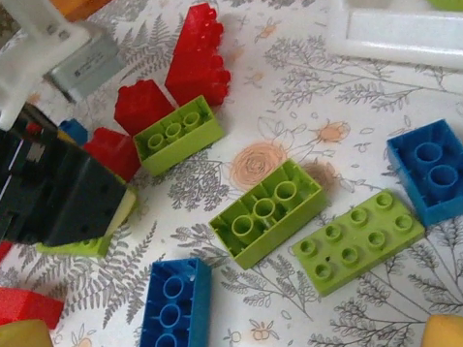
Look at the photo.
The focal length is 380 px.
Would a small pan to the right move the blue lego seen at (x=446, y=185) closer to the edge of the picture? Answer in JSON. -> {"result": "no"}
Which way does the blue lego seen at (x=446, y=185) slide in the picture if it's pulled away from the lime green lego seen at (x=375, y=231), right or left? Answer in JSON. -> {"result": "right"}
